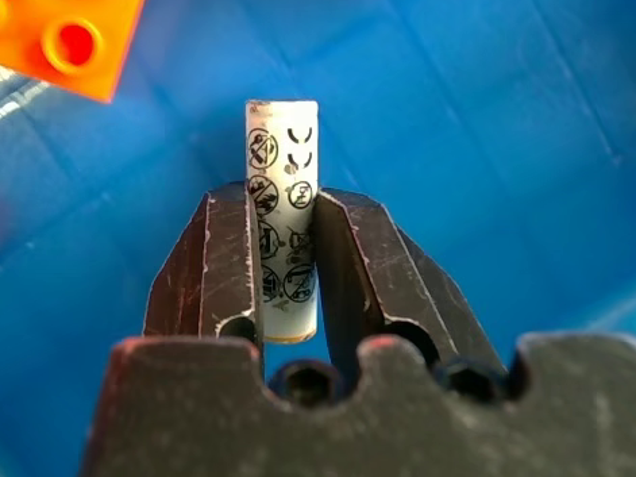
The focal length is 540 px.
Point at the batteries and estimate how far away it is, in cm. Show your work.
Location: (282, 170)
Edge pixels: (282, 102), (282, 343)
Apparent size = 343 - 102 = 241 px
True size ~ 4.9 cm
Depth = focal length * true size / apparent size = 540 * 4.9 / 241 = 11.0 cm
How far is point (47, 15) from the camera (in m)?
0.089
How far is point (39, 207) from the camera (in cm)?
11.5
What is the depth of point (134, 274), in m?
0.118
